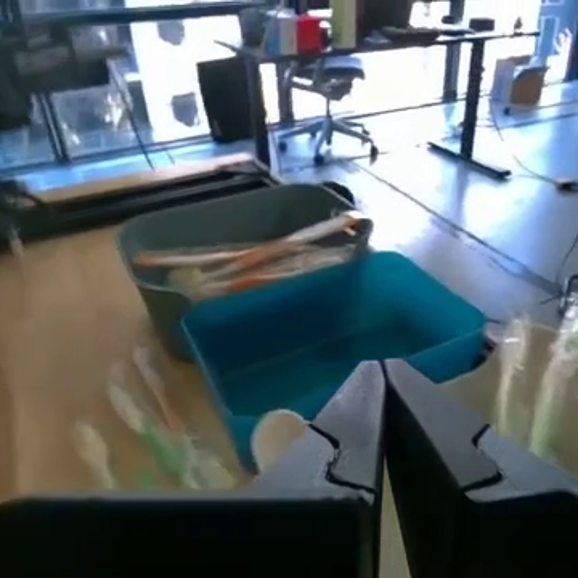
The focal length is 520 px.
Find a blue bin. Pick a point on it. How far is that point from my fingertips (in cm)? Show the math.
Where the fingertips would meet: at (390, 376), depth: about 10.9 cm
Blue bin: at (281, 337), depth: about 41.6 cm
Ahead = object depth - fingertip depth = 41.6 - 10.9 = 30.7 cm
Right of the fingertips: about -5.7 cm
Down from the fingertips: about 2.1 cm
Straight-line distance = sqrt(ahead^2 + right^2 + down^2) = sqrt(30.7^2 + (-5.7)^2 + 2.1^2) = 31.3 cm
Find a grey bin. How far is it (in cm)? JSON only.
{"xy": [249, 217], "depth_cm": 51.6}
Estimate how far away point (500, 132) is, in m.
3.776
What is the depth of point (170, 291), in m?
0.367
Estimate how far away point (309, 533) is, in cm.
3.5
